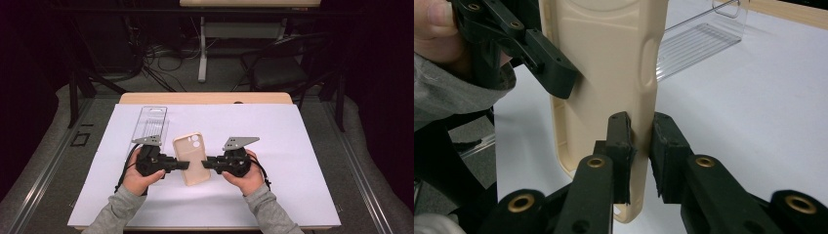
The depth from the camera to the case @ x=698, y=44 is thirty-five centimetres.
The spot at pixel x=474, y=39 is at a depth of twelve centimetres.
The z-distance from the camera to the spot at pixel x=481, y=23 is twelve centimetres.
